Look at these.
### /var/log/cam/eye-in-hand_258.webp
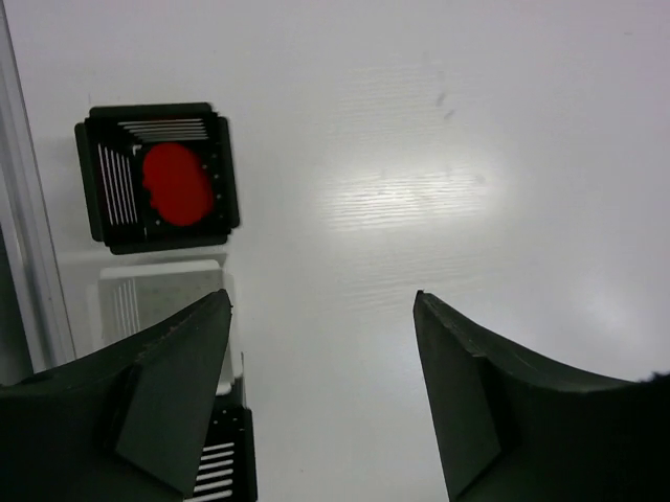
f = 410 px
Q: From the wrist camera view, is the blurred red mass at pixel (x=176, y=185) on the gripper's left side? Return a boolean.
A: true
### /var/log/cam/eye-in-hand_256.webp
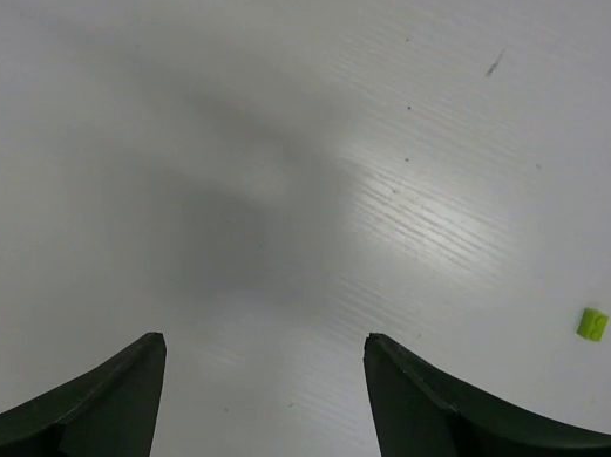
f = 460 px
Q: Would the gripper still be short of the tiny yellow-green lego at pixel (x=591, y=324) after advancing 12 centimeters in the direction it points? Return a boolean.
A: false
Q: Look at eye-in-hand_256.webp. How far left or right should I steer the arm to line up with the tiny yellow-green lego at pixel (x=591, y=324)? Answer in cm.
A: 18.5 centimeters right
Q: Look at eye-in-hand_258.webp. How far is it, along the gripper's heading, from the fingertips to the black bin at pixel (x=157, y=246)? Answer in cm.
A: 8.2 centimeters
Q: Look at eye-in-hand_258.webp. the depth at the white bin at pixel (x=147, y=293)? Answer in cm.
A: 25.9 centimeters
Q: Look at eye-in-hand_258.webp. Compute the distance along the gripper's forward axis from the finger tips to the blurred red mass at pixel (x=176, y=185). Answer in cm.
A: 14.8 centimeters
